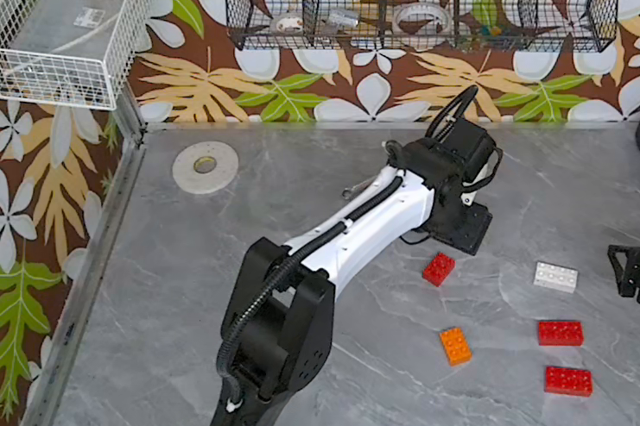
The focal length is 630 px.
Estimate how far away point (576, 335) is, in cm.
93.9
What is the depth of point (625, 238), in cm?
107.0
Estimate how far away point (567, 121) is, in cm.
126.9
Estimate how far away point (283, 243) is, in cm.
106.7
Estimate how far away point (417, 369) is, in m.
0.92
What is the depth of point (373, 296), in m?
1.00
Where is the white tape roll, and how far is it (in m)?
(202, 166), 1.157 m
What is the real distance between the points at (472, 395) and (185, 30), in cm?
76.7
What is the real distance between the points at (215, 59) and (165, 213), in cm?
29.3
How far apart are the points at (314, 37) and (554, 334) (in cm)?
57.7
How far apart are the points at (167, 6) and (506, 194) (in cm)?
66.2
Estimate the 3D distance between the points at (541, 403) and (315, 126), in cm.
67.9
